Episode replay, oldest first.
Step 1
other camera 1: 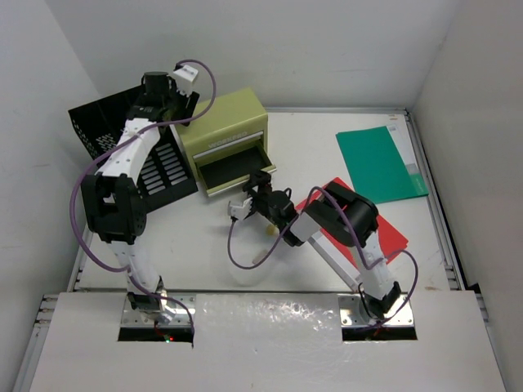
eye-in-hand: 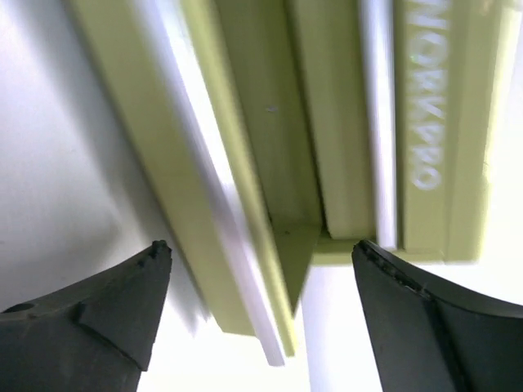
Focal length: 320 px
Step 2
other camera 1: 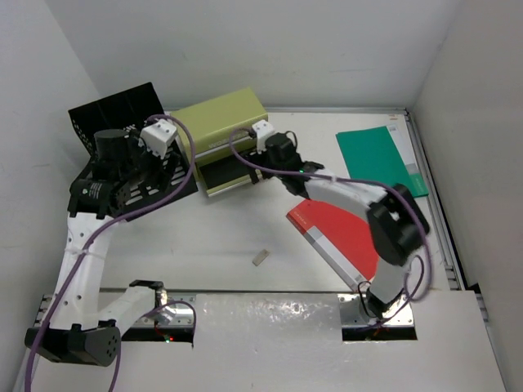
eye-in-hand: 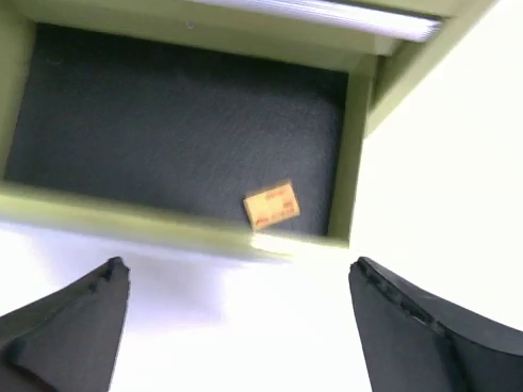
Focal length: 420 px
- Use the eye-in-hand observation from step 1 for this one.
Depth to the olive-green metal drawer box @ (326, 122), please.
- 23.6cm
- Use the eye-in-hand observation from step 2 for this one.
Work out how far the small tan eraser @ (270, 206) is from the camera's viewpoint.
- 27.7cm
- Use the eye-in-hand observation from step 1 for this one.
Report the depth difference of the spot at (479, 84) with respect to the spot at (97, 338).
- 11.3cm
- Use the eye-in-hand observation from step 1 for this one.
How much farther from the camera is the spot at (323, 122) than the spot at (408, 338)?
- 14.4cm
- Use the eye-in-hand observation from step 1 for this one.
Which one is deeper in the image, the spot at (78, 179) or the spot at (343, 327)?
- the spot at (343, 327)
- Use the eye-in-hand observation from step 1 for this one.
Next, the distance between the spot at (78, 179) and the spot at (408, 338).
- 13.9cm
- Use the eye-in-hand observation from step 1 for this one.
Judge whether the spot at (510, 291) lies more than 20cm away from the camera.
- yes
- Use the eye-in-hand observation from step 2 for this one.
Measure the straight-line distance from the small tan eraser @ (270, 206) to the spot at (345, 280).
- 7.3cm
